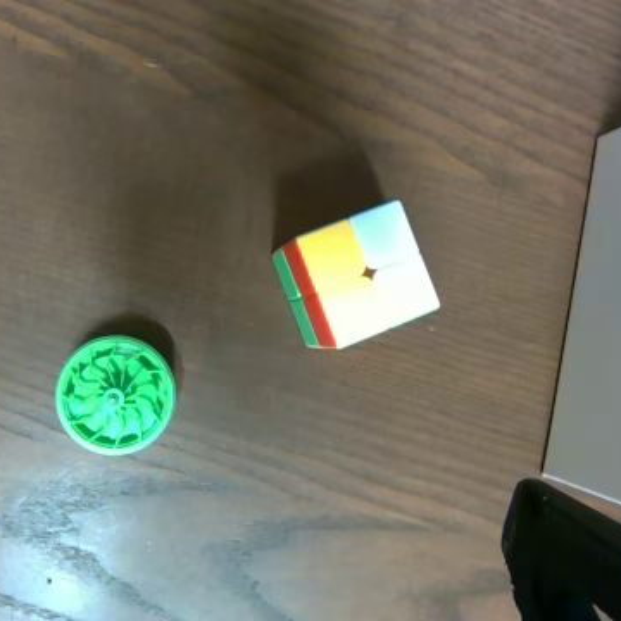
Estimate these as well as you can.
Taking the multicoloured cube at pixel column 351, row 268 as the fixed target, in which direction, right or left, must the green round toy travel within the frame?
right
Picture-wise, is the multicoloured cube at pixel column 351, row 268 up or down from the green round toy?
up
